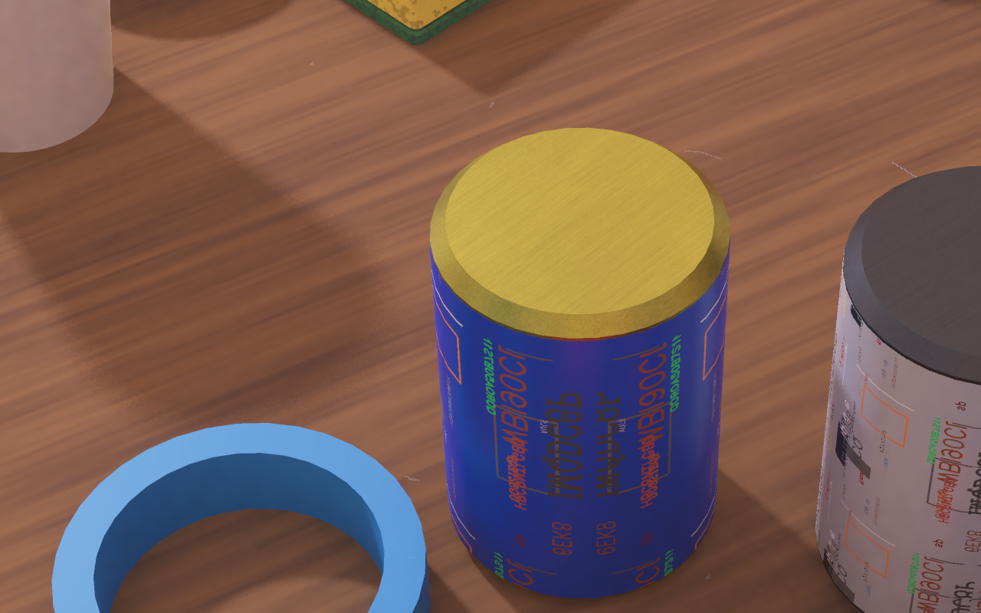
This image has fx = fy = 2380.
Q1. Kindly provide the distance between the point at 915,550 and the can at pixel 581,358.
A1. 10.3 cm

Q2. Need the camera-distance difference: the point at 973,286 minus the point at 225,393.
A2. -13.3 cm

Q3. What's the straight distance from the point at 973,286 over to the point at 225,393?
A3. 23.5 cm

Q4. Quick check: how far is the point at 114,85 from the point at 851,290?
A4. 31.7 cm

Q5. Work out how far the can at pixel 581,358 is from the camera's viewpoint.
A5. 56.6 cm

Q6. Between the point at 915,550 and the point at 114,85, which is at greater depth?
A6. the point at 114,85

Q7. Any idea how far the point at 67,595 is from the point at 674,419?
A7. 16.4 cm

